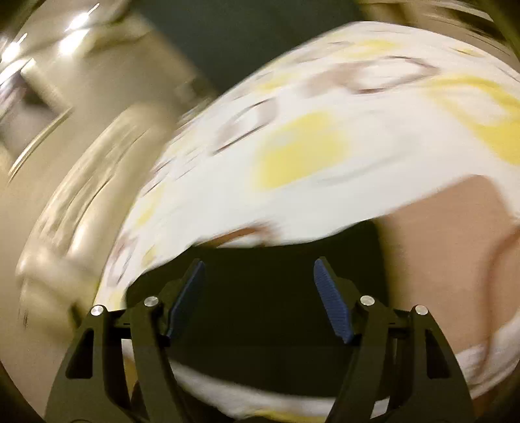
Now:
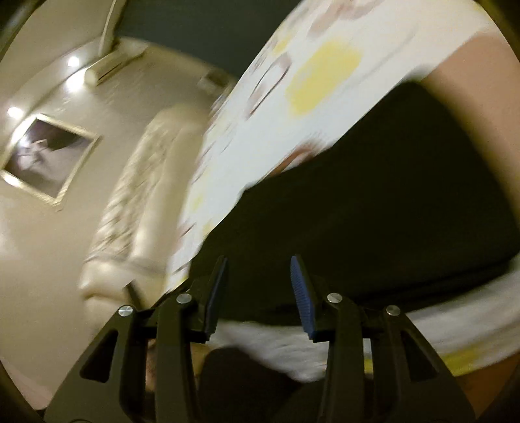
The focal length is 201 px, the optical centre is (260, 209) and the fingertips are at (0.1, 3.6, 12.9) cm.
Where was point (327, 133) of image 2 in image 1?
[286, 225]
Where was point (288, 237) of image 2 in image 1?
[231, 308]
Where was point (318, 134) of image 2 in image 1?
[278, 221]
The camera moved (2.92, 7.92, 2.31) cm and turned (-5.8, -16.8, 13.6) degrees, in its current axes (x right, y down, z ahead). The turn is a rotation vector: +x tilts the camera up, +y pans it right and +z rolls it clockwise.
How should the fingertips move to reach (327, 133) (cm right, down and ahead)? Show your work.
Match in image 1: (286, 225)
Lens distortion: too large to triangulate
Depth by eye ~ 25.1 cm
Right of the camera ~ 9.3 cm
Down from the camera ~ -10.5 cm
Offset = (right, down, depth) - fingertips = (9.3, -10.5, 25.1) - (0.1, 3.6, 12.9) = (9.2, -14.1, 12.2) cm
Would closing now pinch that exact spot? no
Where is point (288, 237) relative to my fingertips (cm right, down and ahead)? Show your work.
Match in image 1: (231, 308)
Lens distortion: too large to triangulate
Depth by eye ~ 24.1 cm
Right of the camera = (x - centre x) * depth / focal length = (288 - 260) * 24.1 / 201 = 3.4 cm
Down from the camera = (y - centre y) * depth / focal length = (237 - 209) * 24.1 / 201 = 3.4 cm
Offset = (right, down, depth) - fingertips = (3.4, 3.4, 24.1) - (0.1, 3.6, 12.9) = (3.3, -0.2, 11.2) cm
Would closing now pinch that exact spot? no
